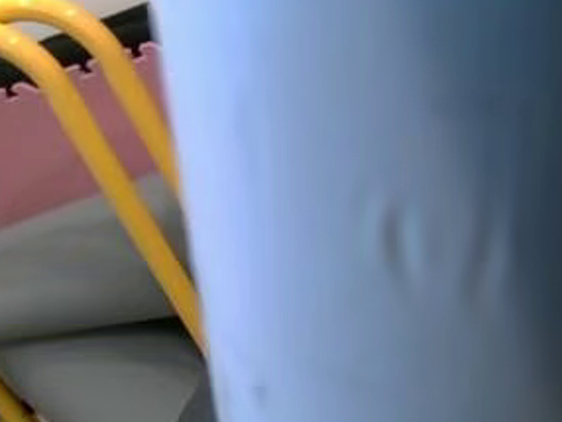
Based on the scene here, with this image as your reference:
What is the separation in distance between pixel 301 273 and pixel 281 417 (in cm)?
1.2

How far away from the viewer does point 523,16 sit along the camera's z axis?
0.150 ft

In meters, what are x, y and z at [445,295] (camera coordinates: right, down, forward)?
(0.011, 0.006, 0.051)

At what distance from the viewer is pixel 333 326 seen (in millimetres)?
55

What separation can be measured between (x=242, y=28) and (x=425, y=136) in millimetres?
14

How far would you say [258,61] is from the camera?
0.052m

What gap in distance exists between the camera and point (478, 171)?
0.049m

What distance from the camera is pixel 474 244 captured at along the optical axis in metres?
0.050

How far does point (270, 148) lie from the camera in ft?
0.176

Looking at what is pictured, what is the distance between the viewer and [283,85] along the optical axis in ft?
0.169

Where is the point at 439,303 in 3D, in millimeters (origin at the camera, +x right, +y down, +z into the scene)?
(10, 6, 51)

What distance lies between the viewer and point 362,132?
0.050 metres

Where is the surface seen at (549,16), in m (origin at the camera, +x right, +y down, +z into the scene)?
(0.016, -0.011, 0.045)

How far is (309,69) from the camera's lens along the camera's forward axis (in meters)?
0.050
